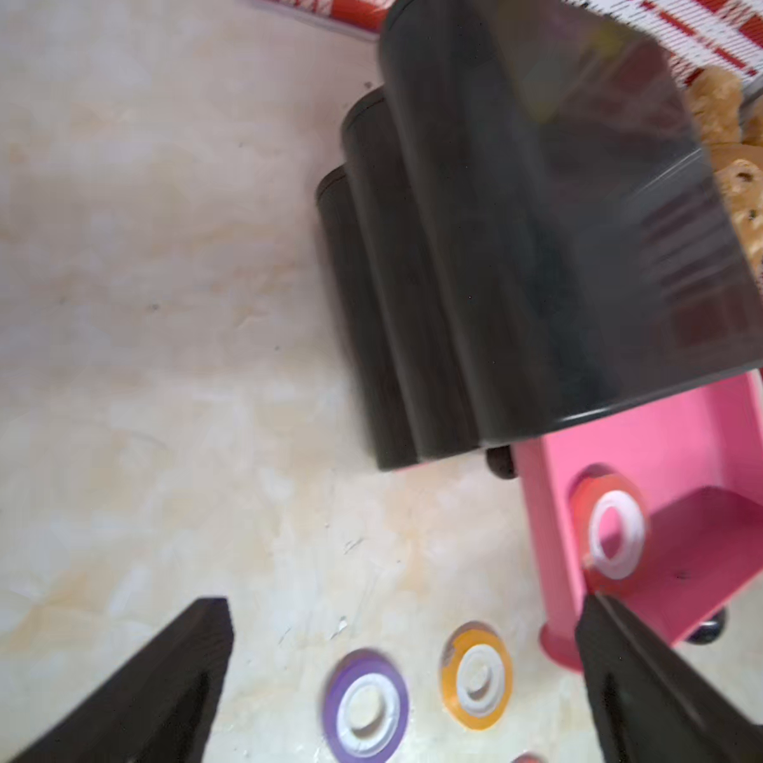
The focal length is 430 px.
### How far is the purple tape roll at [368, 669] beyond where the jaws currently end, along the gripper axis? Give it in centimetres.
9.6 centimetres

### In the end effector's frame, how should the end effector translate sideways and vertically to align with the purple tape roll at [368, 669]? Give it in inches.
0.8 inches left; 7.1 inches down

